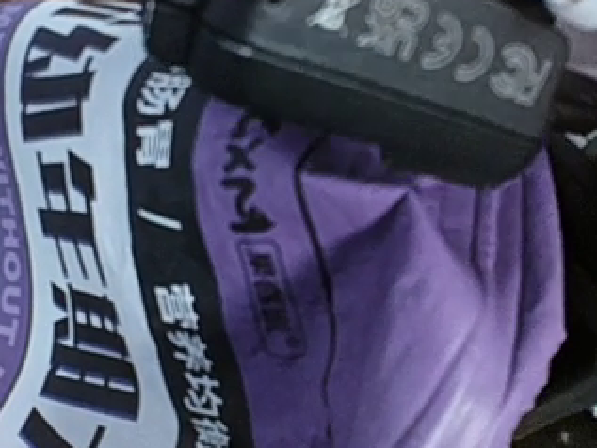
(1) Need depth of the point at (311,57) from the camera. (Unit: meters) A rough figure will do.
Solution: 0.06 m
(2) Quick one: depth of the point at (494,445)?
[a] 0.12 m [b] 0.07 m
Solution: b
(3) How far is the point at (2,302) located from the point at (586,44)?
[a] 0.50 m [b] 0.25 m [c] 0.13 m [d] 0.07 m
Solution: c
